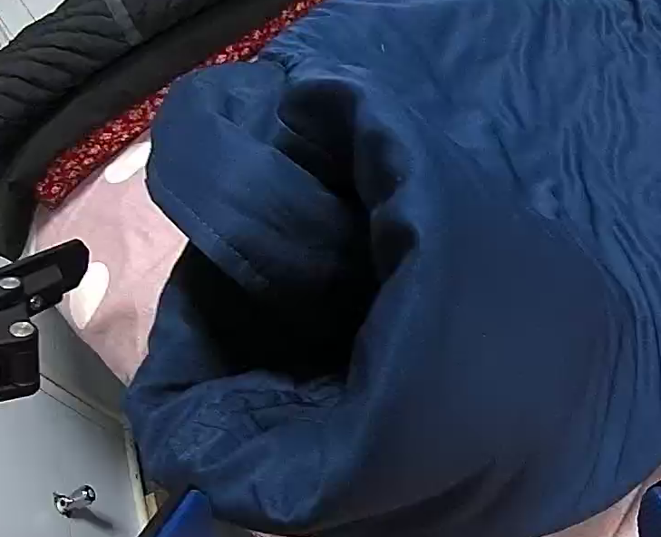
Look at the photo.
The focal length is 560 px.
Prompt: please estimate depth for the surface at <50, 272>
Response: roughly 18.2 cm

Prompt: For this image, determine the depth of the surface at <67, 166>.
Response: roughly 63.7 cm

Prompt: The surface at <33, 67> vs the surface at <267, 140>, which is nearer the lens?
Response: the surface at <267, 140>

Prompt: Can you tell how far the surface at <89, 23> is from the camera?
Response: roughly 56.7 cm

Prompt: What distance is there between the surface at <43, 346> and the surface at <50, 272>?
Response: roughly 105.7 cm

